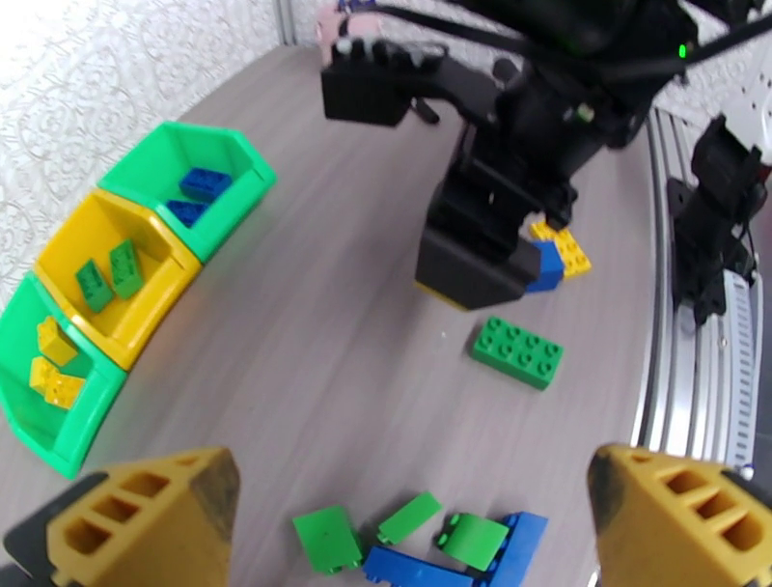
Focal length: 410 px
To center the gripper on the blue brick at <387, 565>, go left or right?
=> left
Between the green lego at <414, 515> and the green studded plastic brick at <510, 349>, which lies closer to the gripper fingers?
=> green lego
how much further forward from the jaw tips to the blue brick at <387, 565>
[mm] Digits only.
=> 35
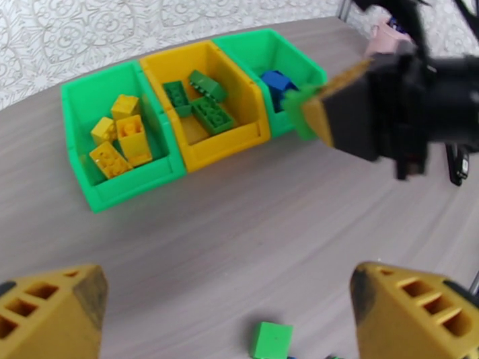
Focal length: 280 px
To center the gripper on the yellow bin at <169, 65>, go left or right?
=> left
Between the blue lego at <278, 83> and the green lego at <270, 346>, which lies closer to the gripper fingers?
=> green lego
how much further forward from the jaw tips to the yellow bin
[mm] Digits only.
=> 360
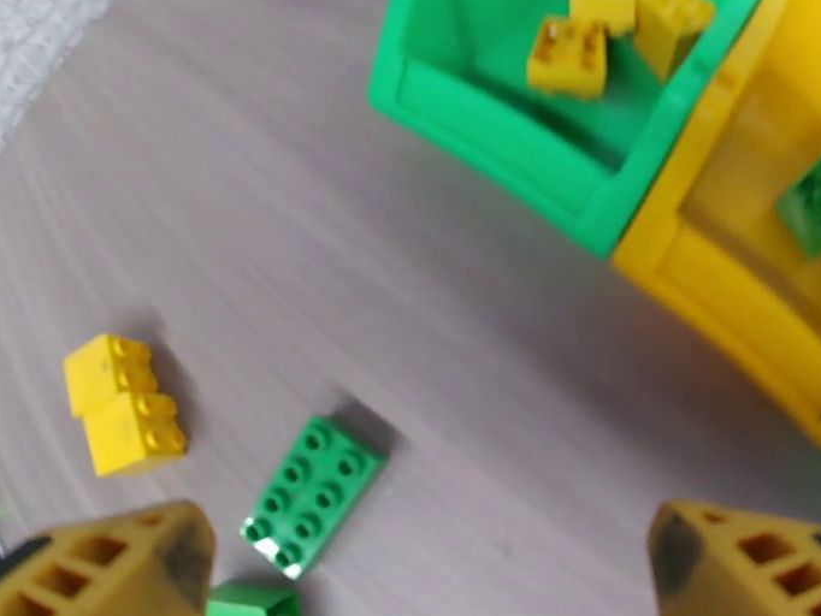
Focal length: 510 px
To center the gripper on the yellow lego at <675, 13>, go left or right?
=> right
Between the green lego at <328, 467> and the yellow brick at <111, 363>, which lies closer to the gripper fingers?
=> green lego
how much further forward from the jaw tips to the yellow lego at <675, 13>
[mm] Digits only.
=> 159
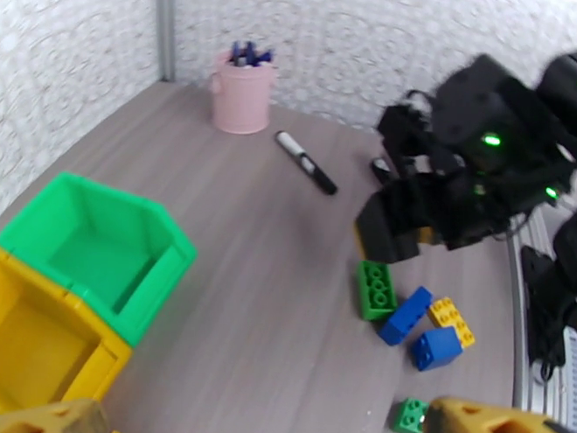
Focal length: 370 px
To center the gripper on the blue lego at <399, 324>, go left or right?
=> right
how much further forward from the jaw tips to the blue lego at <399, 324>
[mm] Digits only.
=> 197
